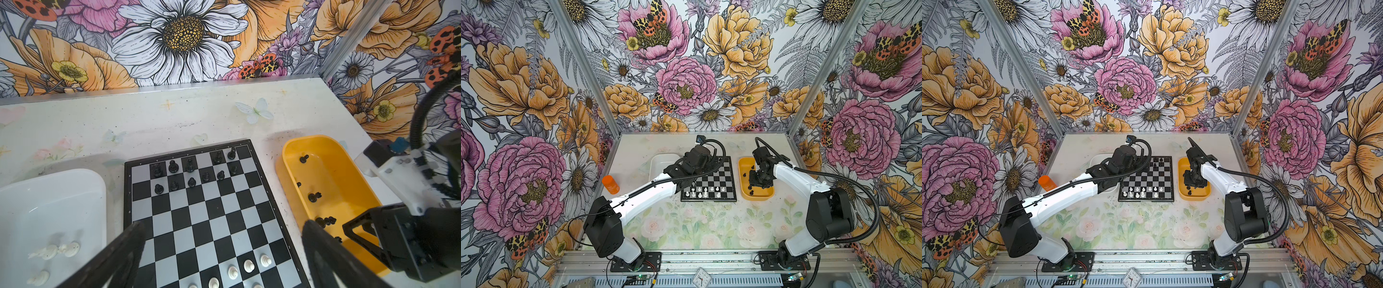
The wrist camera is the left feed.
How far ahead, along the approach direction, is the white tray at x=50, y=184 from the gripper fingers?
0.143 meters
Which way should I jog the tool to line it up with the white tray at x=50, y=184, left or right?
left
